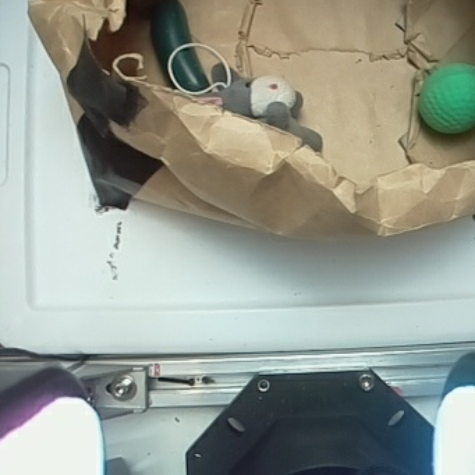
Q: Give me the width of the dark green cucumber toy, please. Answer in cm. Return JSON.
A: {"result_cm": 2.4}
Q: Of the brown paper basket and the white lid, which is a longer way from the camera? Return JSON.
A: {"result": "white lid"}
Q: What distance is the green ball from the camera at (cm)? Return JSON.
A: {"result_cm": 27.0}
